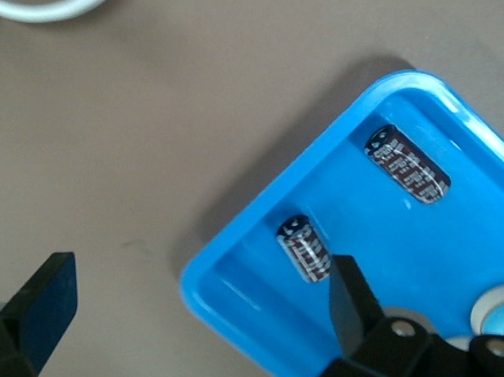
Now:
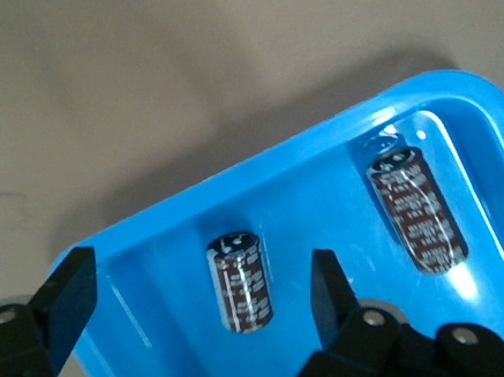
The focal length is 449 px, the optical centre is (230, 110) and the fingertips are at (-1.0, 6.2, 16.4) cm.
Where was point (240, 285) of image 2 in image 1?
[306, 252]
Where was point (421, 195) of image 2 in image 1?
[404, 157]
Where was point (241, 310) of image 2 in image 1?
[312, 267]
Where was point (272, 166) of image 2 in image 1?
[303, 169]
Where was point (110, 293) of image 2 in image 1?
[222, 285]
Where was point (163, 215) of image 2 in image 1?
[241, 225]
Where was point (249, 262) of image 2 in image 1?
[307, 235]
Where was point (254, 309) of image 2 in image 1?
[320, 264]
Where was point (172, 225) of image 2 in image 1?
[250, 228]
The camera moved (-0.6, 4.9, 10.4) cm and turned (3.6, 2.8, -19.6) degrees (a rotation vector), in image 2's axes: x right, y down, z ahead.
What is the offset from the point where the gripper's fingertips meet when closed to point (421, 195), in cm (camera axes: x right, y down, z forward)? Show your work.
Same point in image 1: (404, 157)
Lens distortion: small
Without the rotation = (404, 157) rotated by (-3.6, -2.8, 19.6) degrees = (351, 236)
Parallax in x = 351 − 421 = -70 px
Pixels from centre = 351 − 230 = 121 px
Depth = (focal length × move right − pixels from centre × move ahead) / parallax = (449 × (-0.6) − 121 × 10.4) / (-70) = (-269.4 − 1258.4) / (-70) = -1527.8 / (-70) = 21.8 cm
Right of the camera = (x − centre x) × depth / focal length = (421 − 230) × 21.8 / 449 = 9.3 cm
Down from the camera = (y − centre y) × depth / focal length = (195 − 110) × 21.8 / 449 = 4.1 cm
Offset = (right, down, depth) − fingertips = (9.3, 4.1, 21.8) − (-1.0, 6.2, 16.4) = (10.3, -2.1, 5.4) cm
Between the fingers? no
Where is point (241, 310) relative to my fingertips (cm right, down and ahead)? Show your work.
Same point in image 1: (312, 267)
Lens distortion: small, but the point shifts too little to triangulate reliably
Depth by eye ≈ 23.8 cm
Right of the camera = (x − centre x) × depth / focal length = (241 − 230) × 23.8 / 449 = 0.6 cm
Down from the camera = (y − centre y) × depth / focal length = (310 − 110) × 23.8 / 449 = 10.6 cm
Offset = (right, down, depth) − fingertips = (0.6, 10.6, 23.8) − (-1.0, 6.2, 16.4) = (1.6, 4.4, 7.4) cm
Between the fingers? no
